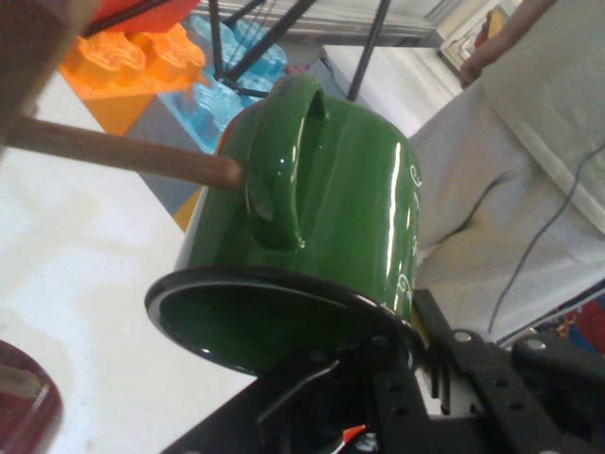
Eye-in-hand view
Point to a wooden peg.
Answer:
(124, 152)
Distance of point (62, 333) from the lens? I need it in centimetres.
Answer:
44.0 cm
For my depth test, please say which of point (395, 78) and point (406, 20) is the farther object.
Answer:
Point (406, 20)
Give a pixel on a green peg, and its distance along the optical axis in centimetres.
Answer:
I don't see a green peg.
